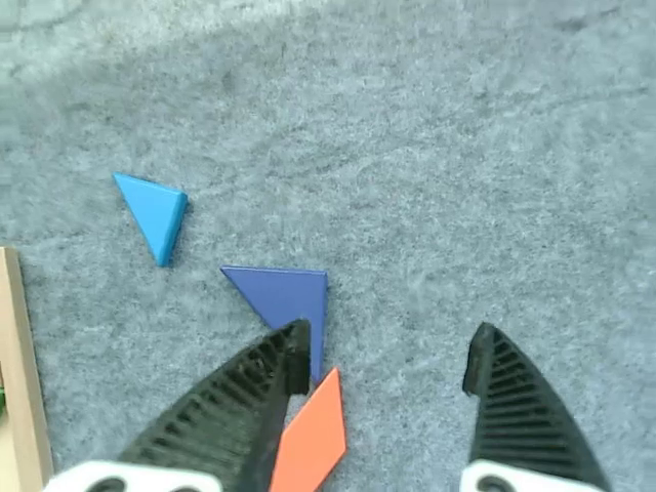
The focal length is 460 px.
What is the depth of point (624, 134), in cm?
21.2
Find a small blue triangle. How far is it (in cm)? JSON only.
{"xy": [158, 205], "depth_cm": 20.4}
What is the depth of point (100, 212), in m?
0.214
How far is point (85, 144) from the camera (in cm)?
21.8
